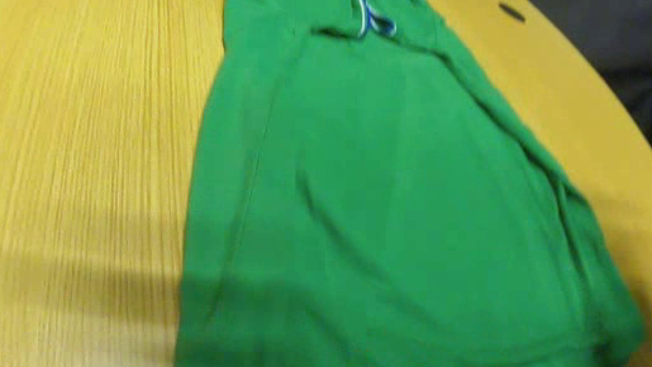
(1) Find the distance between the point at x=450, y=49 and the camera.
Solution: 34.5 centimeters.
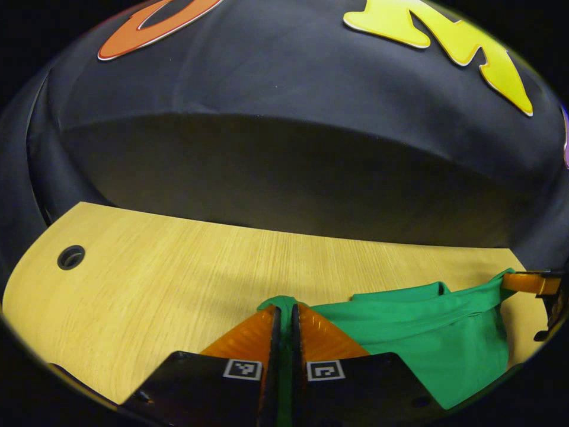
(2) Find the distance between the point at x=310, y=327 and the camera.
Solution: 9.4 centimeters.
